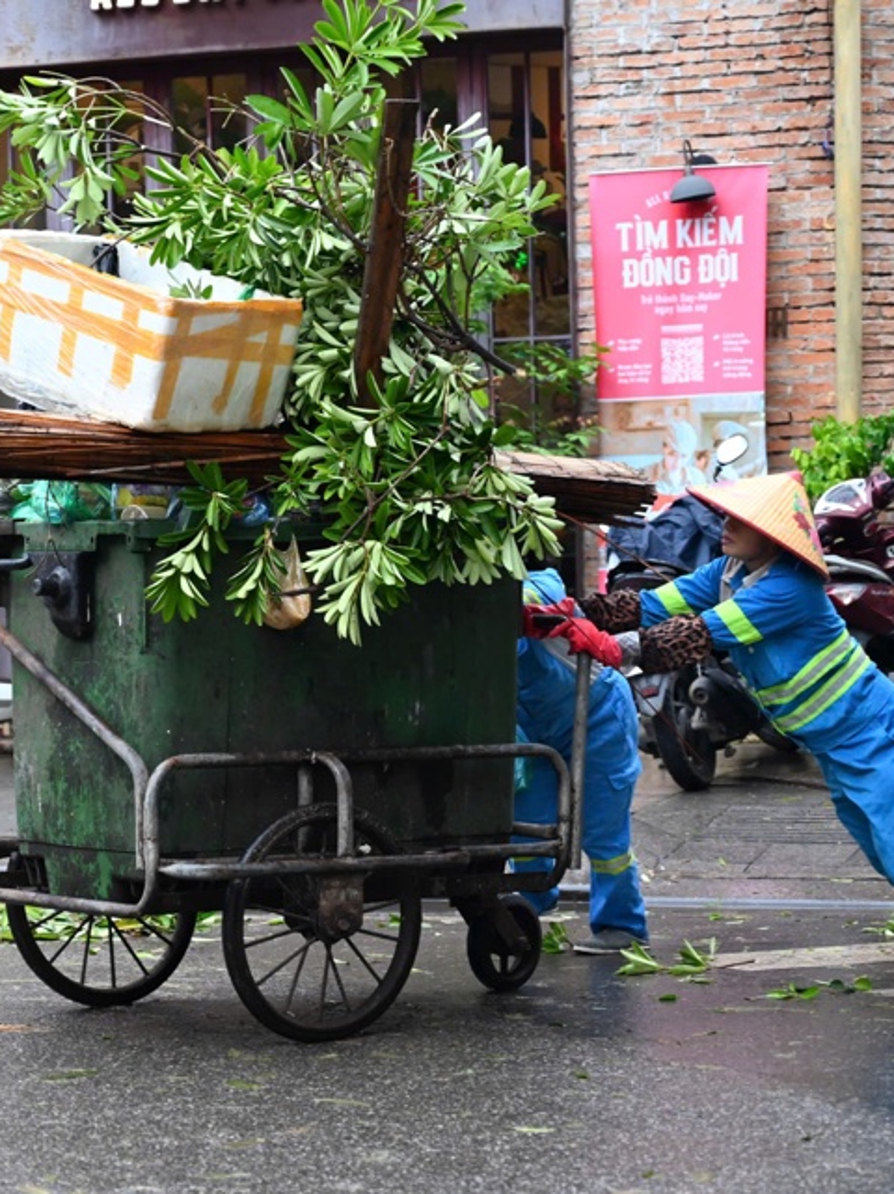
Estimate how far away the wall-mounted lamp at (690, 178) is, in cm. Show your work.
Edges: (687, 139), (687, 203)
Actual size ≈ 31.3 cm
Size in pixels = 203 − 139 = 64 px
Focal length ≈ 2320 px
Depth = focal length × actual size / size in pixels = 2320 × 31.3 / 64 = 1134.6 cm
